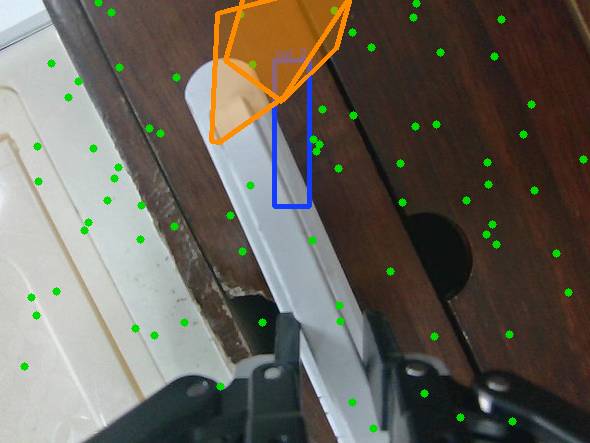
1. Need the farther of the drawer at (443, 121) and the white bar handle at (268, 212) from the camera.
It's the drawer.
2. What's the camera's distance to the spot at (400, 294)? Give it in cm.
17.6 centimetres, roughly.
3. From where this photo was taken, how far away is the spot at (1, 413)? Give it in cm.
About 18.8 centimetres.
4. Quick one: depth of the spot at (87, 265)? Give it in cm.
It's roughly 18.3 centimetres from the lens.
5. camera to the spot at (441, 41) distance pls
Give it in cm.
Maybe 17.3 centimetres.
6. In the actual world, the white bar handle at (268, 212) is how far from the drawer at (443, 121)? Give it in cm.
8.3 centimetres or so.
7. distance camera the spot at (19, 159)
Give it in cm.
Maybe 18.2 centimetres.
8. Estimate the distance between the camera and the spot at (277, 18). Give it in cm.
It's about 17.2 centimetres away.
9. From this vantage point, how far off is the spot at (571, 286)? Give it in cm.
That's 17.8 centimetres.
